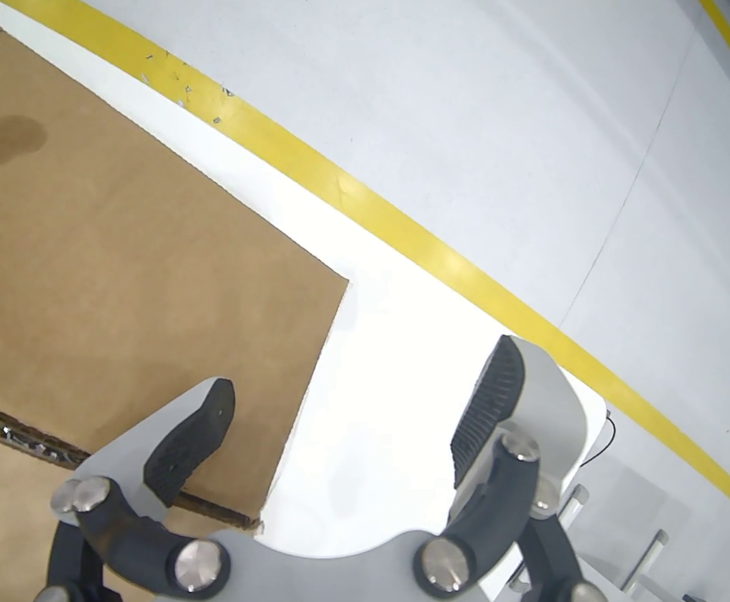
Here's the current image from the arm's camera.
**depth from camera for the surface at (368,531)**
Approx. 30.1 cm.

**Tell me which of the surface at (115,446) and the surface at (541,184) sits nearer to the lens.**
The surface at (115,446).

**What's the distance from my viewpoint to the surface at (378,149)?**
Approx. 88.7 cm.

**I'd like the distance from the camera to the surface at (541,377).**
Approx. 8.1 cm.

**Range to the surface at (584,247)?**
Approx. 117.1 cm.

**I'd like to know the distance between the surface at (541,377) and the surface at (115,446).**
Approx. 10.9 cm.

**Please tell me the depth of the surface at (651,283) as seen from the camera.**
Approx. 131.2 cm.

